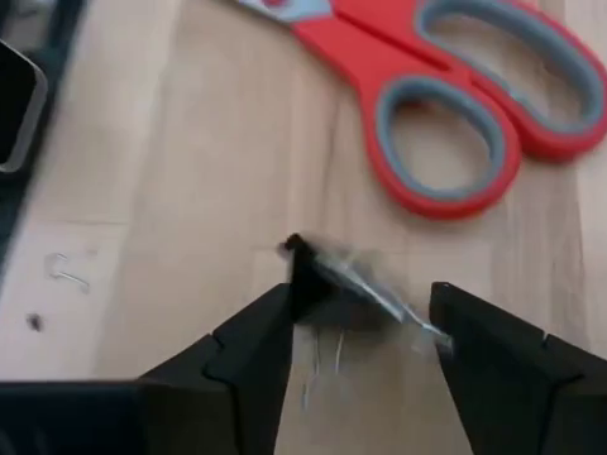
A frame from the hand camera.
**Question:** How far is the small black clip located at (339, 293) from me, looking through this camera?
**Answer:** 11.2 centimetres, roughly.

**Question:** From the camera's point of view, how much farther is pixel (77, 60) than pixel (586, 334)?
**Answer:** 6.2 centimetres, approximately.

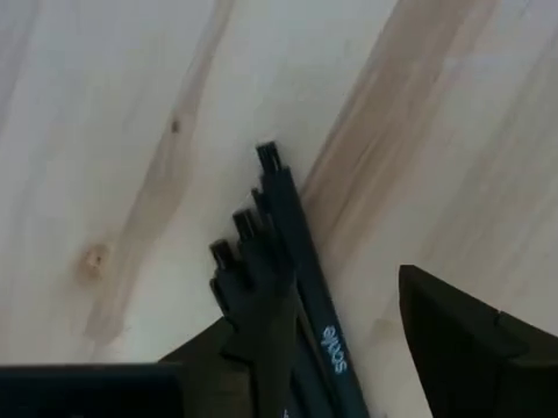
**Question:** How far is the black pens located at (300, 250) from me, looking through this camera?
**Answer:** 12.5 centimetres, roughly.

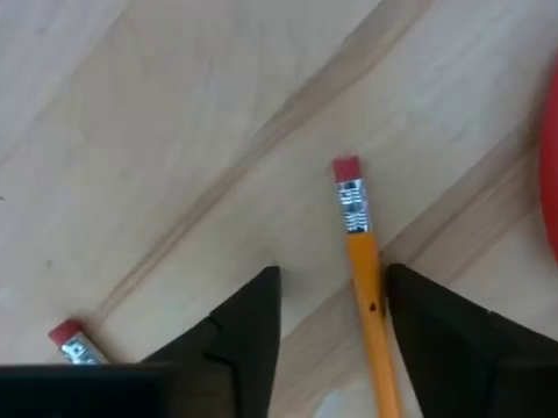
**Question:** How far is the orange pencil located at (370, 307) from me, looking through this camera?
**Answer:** 9.0 centimetres, roughly.

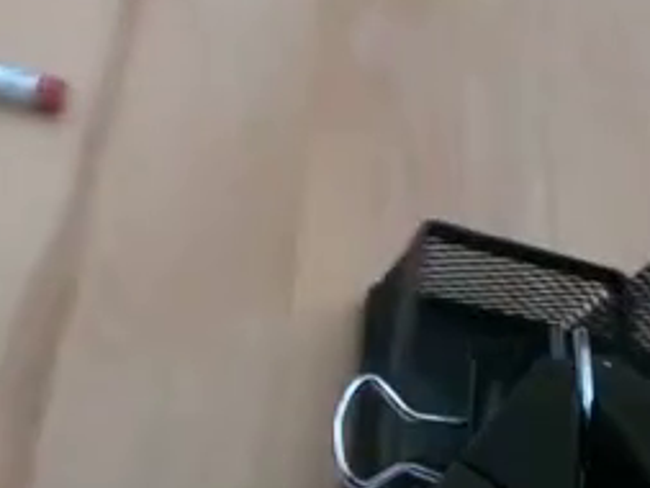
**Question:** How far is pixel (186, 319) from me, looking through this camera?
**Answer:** 19.0 centimetres, roughly.

